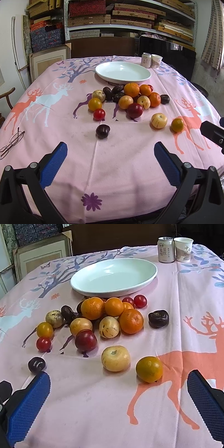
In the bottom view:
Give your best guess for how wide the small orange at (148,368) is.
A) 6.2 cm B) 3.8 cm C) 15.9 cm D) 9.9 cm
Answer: B
